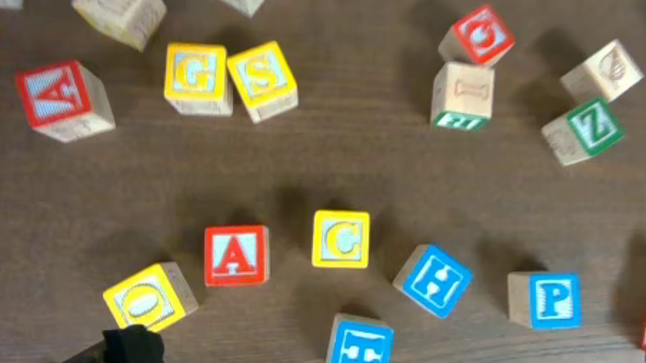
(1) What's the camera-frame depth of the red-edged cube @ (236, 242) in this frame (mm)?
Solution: 242mm.
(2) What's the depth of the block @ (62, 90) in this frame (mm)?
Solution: 238mm.
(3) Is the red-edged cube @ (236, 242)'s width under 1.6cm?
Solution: No.
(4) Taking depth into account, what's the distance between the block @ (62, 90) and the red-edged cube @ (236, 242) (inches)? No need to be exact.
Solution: 5in.
